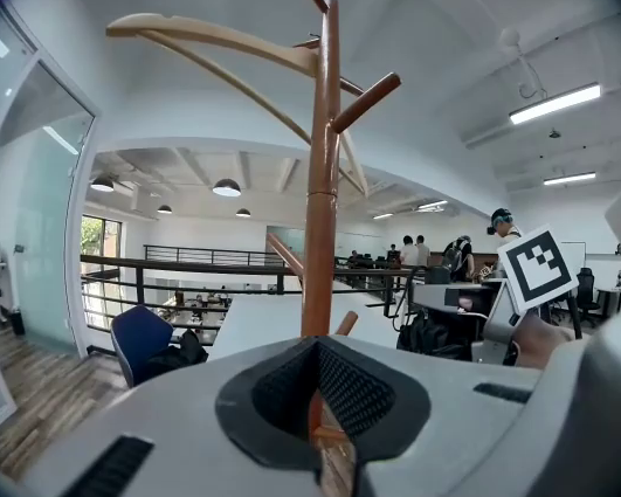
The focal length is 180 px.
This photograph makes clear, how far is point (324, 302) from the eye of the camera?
0.173 metres

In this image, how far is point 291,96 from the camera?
1630mm

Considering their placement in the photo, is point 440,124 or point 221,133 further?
point 440,124

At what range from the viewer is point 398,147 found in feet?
6.609

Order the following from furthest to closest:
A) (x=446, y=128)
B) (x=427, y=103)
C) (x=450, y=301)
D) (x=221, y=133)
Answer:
1. (x=446, y=128)
2. (x=427, y=103)
3. (x=221, y=133)
4. (x=450, y=301)

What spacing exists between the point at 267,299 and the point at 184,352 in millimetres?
708

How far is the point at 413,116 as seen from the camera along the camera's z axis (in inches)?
84.91

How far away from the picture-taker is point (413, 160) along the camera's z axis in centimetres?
208.4

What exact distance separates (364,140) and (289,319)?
6.720ft

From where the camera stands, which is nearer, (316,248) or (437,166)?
(316,248)

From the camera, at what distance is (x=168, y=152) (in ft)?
11.466

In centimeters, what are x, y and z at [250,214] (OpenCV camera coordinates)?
(-222.1, -126.7, 634.8)

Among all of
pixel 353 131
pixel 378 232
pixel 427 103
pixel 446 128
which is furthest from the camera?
pixel 378 232

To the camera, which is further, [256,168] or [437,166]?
[256,168]

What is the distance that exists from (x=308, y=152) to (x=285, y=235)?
538.6 centimetres

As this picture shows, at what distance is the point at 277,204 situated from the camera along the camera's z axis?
262.67 inches

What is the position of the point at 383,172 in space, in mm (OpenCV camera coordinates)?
(862, -911, 1927)

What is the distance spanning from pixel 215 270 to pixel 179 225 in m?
6.087

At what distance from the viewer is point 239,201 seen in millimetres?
6243

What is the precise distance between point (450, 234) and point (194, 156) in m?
8.337

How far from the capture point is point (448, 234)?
5.162 meters

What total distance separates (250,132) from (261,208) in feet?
17.021

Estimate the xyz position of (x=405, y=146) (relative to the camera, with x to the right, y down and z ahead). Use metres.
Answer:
(1.294, -1.403, 2.059)
